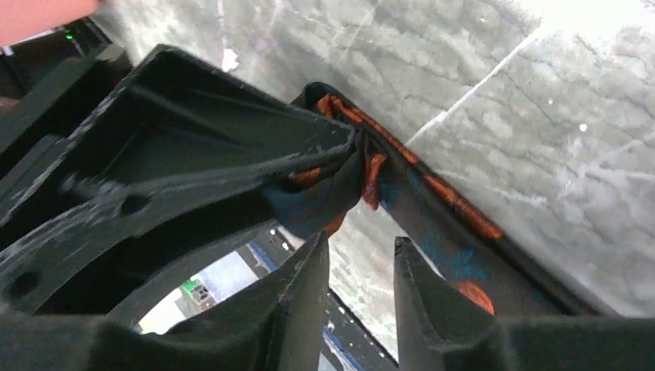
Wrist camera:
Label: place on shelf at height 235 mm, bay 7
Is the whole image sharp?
No, parts are blurry

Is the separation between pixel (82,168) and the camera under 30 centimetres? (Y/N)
Y.

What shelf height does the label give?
235 mm

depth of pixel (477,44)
11.8 centimetres.

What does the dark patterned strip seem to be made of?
It seems to be made of fabric.

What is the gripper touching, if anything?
The black gripper appears to be touching a dark cloth strip with orange and blue patches.

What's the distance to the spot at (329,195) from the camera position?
16.2 centimetres.

